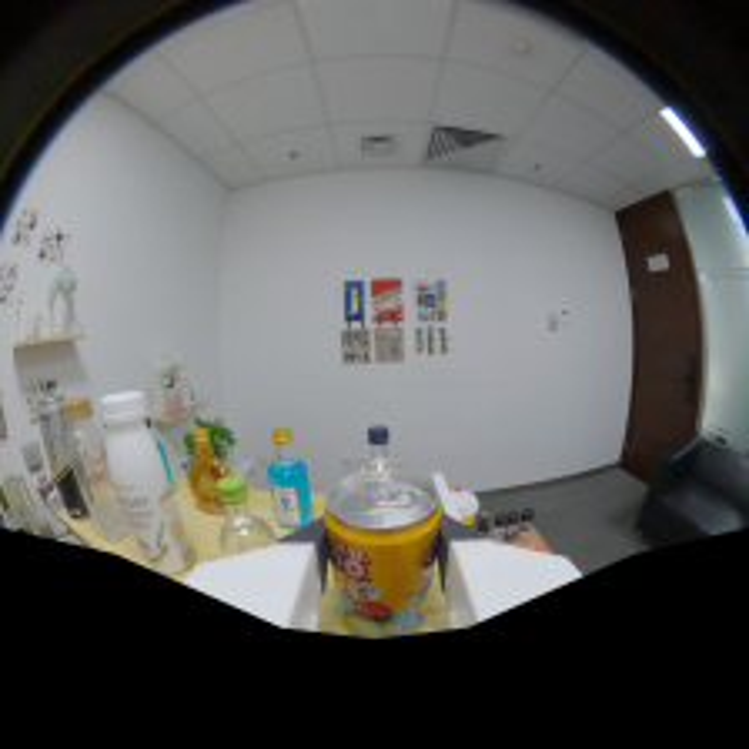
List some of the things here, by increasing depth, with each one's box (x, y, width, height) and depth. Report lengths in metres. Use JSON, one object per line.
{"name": "clear bottle green cap", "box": [217, 475, 30, 30], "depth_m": 0.143}
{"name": "clear glass bottle", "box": [217, 475, 57, 80], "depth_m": 0.145}
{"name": "blue liquid bottle", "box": [268, 428, 46, 100], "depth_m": 0.244}
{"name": "clear bottle blue cap", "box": [368, 425, 20, 20], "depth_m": 0.246}
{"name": "amber glass bottle", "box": [187, 428, 44, 87], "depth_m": 0.254}
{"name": "small dark bottle", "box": [518, 508, 17, 30], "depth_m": 0.590}
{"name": "green potted plant", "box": [181, 418, 56, 53], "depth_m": 1.347}

